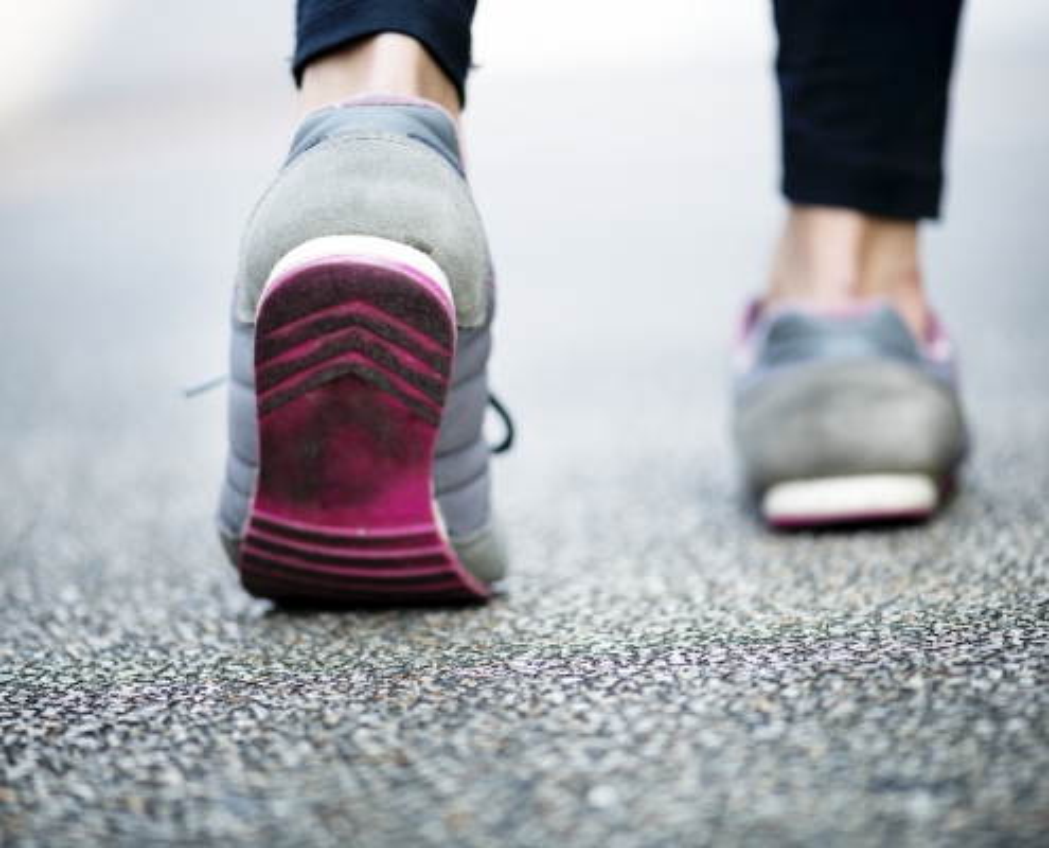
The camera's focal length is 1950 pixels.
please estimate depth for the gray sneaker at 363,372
I'd say 25.7 inches.
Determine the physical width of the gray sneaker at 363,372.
I'd estimate 3.4 inches.
